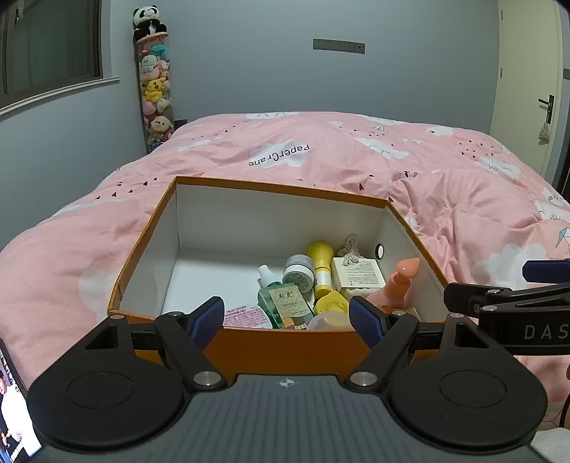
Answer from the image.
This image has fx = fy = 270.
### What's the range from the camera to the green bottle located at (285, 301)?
289 mm

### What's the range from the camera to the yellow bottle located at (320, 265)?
355 mm

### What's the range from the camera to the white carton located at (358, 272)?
348 mm

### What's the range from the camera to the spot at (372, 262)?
369 mm

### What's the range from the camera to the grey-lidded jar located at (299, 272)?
319 mm

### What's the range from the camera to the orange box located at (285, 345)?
153 mm

